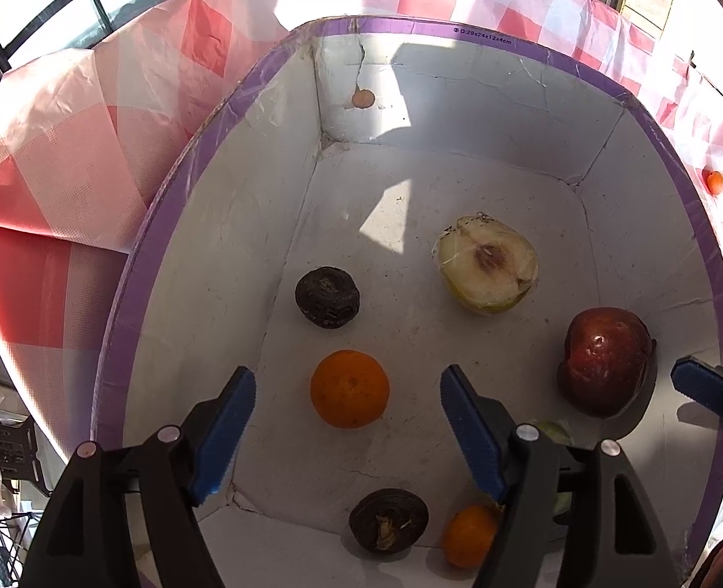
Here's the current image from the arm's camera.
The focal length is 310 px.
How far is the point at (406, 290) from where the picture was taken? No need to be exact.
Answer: About 20cm from the camera.
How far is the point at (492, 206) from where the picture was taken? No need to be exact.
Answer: About 22cm from the camera.
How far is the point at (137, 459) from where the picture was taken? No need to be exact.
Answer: About 6cm from the camera.
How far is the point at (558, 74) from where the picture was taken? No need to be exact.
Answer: About 15cm from the camera.
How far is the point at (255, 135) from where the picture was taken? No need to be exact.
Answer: About 14cm from the camera.
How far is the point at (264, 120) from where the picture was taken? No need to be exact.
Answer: About 14cm from the camera.
